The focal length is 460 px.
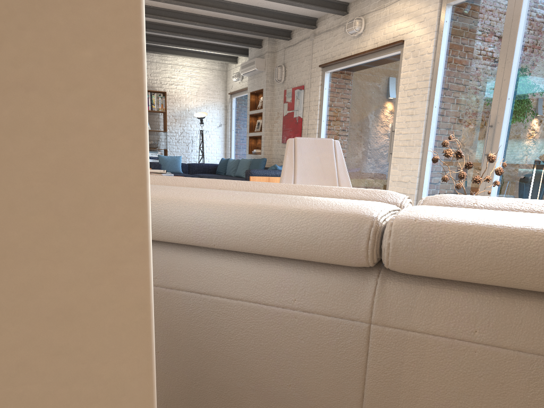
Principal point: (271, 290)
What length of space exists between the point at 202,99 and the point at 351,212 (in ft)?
38.0

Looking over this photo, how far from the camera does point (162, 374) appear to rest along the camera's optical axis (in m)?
0.98

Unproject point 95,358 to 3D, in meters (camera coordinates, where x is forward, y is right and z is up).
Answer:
(0.44, -0.17, -0.06)

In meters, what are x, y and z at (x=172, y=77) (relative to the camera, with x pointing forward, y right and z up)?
(10.84, -2.33, 4.97)

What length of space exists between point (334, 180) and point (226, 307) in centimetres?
323

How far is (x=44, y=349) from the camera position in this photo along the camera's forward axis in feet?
1.38

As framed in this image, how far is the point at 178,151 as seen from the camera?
11.3 m

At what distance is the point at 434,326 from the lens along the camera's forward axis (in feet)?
2.36

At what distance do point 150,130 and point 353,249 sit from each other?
35.6 ft

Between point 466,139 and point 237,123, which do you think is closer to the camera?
point 466,139

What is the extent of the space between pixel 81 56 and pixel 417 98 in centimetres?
604

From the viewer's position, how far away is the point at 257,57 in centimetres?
927

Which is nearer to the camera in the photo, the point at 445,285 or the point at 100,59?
the point at 100,59

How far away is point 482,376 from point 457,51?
558 cm

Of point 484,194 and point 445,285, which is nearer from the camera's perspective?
point 445,285

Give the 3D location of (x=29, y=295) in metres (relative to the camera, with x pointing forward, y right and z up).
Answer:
(0.40, -0.21, 0.00)

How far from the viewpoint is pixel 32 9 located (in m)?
0.35

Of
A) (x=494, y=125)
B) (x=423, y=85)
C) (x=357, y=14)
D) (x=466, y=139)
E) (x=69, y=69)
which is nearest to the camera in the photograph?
(x=69, y=69)

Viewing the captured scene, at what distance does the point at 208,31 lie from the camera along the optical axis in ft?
28.0

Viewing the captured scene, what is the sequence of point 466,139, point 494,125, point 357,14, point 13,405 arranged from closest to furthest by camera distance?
point 13,405
point 494,125
point 466,139
point 357,14

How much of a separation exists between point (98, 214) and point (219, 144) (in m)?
11.9

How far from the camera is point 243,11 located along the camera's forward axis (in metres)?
7.05

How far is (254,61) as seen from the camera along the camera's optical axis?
898cm
